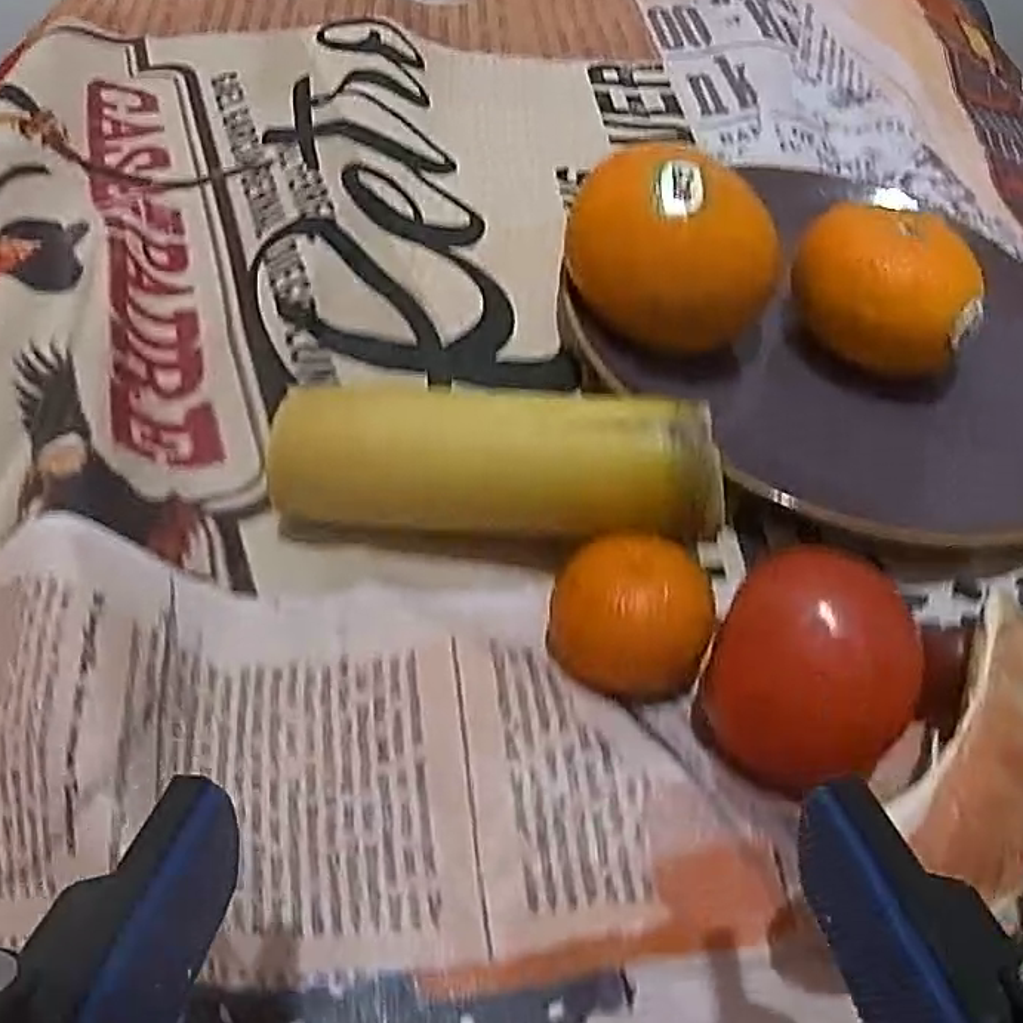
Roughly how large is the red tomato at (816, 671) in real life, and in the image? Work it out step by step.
Physical size ≈ 5.1 cm
Edges: (760, 780), (873, 564)
Apparent size = √((873 - 760)² + (780 - 564)²) = 244 px
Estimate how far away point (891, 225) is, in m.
0.256
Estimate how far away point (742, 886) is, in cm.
17.1
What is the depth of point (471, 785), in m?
0.187
